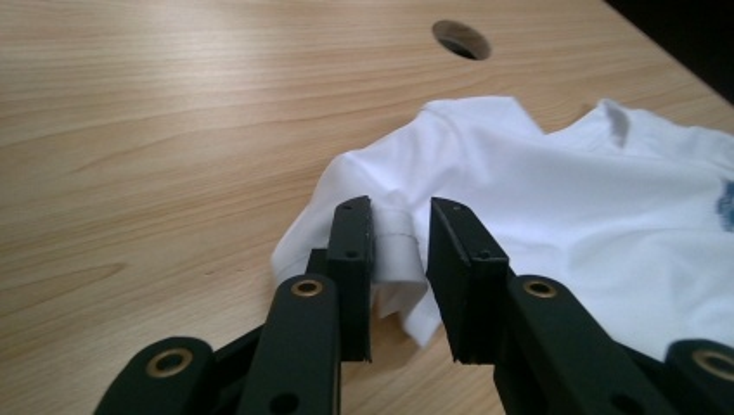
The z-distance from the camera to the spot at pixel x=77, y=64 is 0.177 metres.
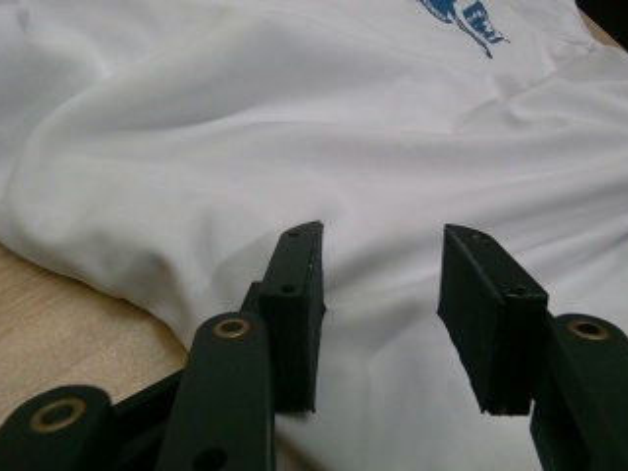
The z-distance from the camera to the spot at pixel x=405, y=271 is 0.114 metres.
